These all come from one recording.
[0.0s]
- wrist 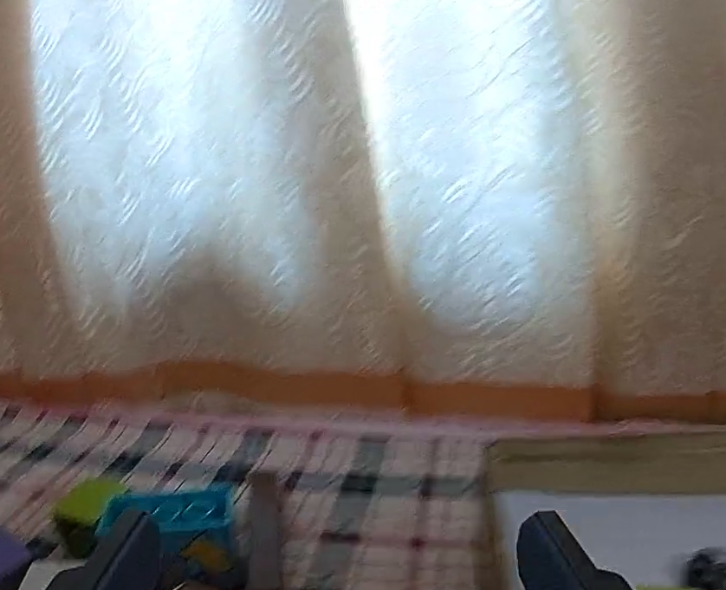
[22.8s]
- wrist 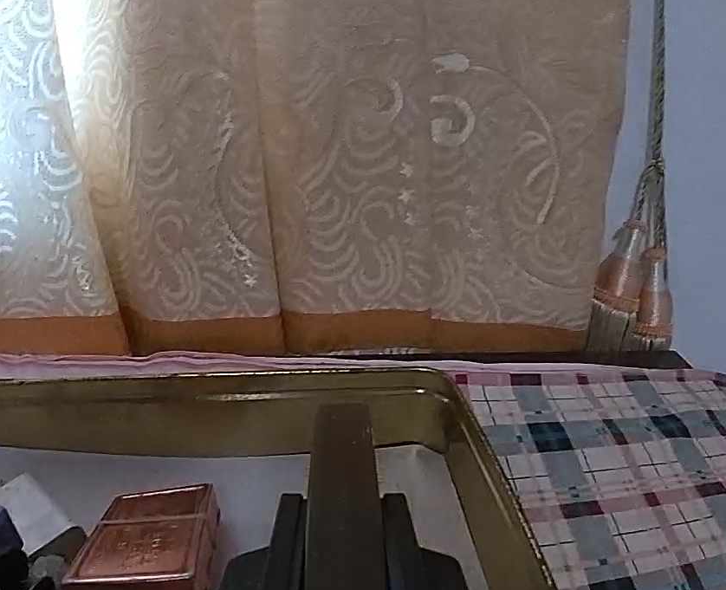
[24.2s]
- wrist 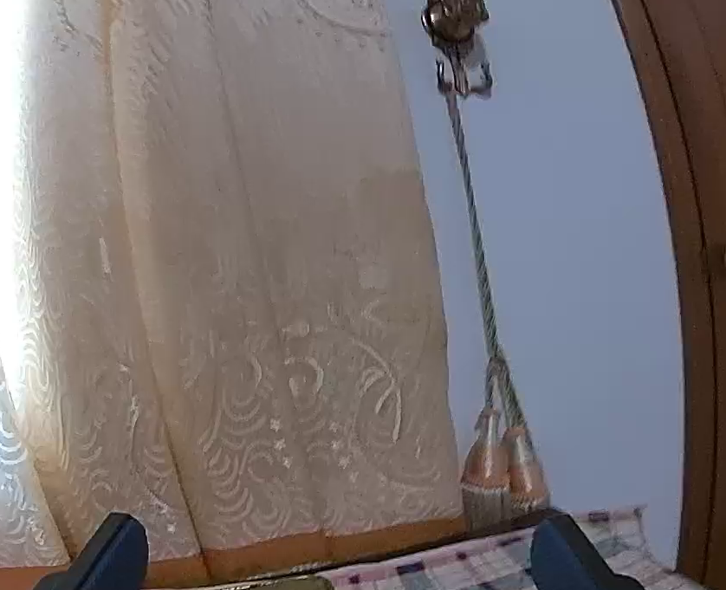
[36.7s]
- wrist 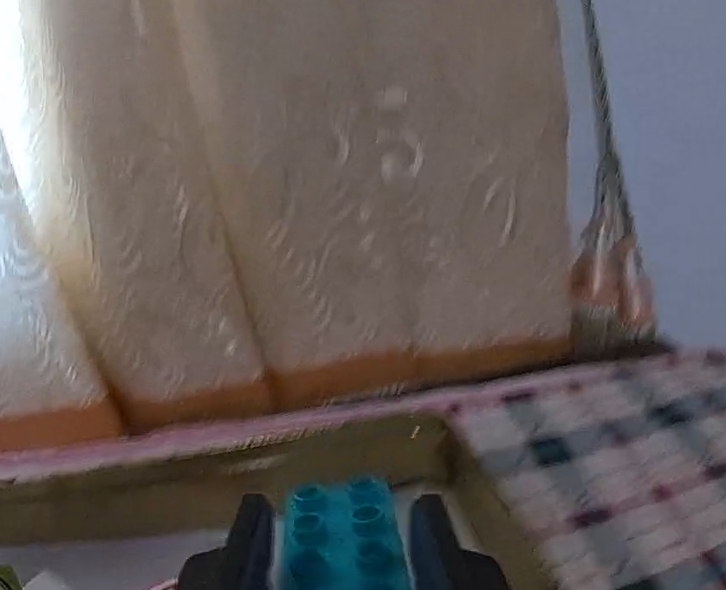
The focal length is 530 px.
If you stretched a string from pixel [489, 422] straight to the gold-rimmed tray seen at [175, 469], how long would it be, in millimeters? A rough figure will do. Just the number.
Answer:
176
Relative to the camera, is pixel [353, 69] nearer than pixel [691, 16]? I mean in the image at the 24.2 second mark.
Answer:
Yes
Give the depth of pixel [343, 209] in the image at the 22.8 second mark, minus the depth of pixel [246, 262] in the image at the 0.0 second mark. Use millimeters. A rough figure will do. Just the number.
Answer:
-97
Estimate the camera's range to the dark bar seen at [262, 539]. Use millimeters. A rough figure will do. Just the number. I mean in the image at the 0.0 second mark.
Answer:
226
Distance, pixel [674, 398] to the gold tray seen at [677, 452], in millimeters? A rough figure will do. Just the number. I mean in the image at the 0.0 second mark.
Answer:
118
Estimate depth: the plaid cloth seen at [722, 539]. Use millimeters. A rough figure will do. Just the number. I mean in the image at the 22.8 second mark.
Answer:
188
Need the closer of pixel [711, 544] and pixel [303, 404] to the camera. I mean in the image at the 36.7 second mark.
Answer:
pixel [711, 544]
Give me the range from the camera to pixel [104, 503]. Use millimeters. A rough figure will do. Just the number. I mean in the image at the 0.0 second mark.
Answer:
238
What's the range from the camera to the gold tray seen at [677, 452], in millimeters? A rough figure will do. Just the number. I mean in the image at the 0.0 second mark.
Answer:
259
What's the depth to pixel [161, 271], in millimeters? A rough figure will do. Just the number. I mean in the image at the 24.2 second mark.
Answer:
337
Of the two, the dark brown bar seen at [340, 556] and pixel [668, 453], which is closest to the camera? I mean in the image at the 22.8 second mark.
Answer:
dark brown bar seen at [340, 556]
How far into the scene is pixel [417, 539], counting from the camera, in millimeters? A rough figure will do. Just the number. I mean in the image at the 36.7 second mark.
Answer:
104
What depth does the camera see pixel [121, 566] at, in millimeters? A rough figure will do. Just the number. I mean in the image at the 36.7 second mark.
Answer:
202
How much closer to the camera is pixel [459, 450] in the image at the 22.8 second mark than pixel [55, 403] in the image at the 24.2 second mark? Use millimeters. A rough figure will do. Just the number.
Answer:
121
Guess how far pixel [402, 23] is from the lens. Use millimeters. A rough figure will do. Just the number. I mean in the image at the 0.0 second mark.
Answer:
320
